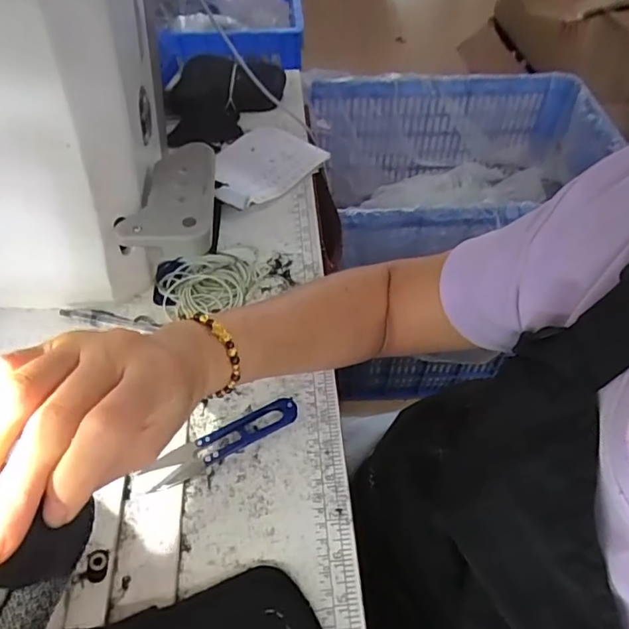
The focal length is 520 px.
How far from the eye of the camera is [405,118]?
3.397 ft

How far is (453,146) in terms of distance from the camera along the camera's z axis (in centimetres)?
108.4

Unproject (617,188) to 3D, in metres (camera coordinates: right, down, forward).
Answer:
(0.145, -0.060, 0.249)

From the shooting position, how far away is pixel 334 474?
14.84 inches

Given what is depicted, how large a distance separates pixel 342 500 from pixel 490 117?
92.1 centimetres

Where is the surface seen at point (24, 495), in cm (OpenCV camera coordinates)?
(-9.5, 5.9, 17.0)

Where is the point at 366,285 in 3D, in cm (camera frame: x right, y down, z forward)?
(4.0, -2.2, 39.5)

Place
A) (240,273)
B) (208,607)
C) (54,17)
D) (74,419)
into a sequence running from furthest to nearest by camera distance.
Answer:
(240,273), (208,607), (54,17), (74,419)

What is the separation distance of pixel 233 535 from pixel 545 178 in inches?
36.54

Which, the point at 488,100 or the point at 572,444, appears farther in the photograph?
the point at 488,100

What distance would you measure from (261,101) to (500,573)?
56.0cm

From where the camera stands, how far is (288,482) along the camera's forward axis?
37.3 centimetres

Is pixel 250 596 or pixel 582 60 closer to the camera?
pixel 250 596

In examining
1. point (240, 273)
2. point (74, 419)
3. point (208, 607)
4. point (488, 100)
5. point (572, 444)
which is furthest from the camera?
point (488, 100)

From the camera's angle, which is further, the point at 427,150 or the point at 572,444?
the point at 427,150

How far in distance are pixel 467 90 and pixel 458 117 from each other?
54 millimetres

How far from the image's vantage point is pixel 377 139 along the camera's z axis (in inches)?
42.30

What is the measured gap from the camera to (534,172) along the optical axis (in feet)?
3.340

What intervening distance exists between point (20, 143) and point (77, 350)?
0.657 feet

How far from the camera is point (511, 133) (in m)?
1.073

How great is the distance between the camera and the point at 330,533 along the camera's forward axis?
1.155 feet

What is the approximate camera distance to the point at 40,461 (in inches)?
6.83

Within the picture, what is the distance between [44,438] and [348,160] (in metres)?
1.003
